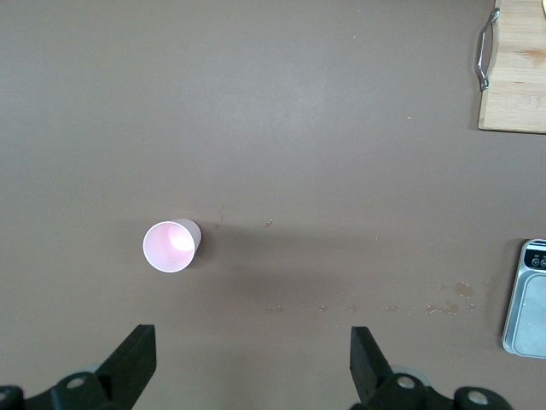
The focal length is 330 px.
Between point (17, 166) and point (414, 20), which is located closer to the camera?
point (414, 20)

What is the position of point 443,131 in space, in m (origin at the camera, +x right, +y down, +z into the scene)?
(0.271, -0.124, 0.532)

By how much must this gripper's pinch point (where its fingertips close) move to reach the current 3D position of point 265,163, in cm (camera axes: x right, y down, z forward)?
(-0.6, -13.6, 38.1)

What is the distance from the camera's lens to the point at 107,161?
0.549m

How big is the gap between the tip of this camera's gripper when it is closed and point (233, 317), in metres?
0.448

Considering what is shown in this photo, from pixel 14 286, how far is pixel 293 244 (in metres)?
0.504

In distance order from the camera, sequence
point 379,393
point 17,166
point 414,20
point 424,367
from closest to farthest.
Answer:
point 379,393 < point 414,20 < point 17,166 < point 424,367

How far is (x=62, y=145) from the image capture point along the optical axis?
1.792 ft

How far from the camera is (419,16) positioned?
1.661 ft

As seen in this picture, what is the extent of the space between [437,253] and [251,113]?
0.392 meters

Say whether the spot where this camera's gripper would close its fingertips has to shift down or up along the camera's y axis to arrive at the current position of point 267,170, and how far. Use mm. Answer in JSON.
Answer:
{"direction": "up", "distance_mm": 125}

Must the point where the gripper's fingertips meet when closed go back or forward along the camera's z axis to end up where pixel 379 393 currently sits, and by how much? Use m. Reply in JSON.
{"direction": "back", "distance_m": 0.062}

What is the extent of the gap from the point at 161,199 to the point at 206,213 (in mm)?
79

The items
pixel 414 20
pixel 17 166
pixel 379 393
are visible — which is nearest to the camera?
pixel 379 393

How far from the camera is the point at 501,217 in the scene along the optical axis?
1.809 feet

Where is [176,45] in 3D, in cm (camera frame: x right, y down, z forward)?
(-15.7, -25.7, 51.9)

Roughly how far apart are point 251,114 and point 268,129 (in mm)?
37

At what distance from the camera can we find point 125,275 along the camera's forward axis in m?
0.580

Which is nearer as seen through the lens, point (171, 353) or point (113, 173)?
point (113, 173)

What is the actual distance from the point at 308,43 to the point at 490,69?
287 mm

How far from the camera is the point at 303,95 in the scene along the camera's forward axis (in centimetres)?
52.7

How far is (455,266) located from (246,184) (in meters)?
0.384

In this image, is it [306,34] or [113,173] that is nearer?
[306,34]

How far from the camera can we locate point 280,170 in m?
0.547

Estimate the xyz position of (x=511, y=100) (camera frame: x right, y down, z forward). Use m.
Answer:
(0.370, -0.170, 0.515)

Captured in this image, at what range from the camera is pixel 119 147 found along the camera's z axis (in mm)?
545

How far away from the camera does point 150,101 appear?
533mm
